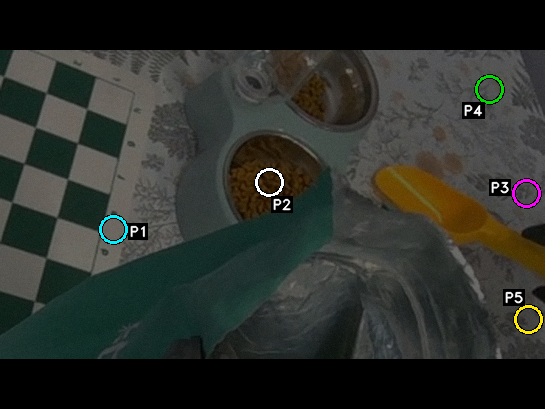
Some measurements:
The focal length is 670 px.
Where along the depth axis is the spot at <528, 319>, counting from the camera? 76.4 cm
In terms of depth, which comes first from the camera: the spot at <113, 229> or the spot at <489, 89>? The spot at <113, 229>
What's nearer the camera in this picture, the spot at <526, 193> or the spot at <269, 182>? The spot at <269, 182>
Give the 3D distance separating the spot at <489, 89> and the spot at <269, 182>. 42.5 cm
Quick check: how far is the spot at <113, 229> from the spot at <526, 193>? 54.4 cm
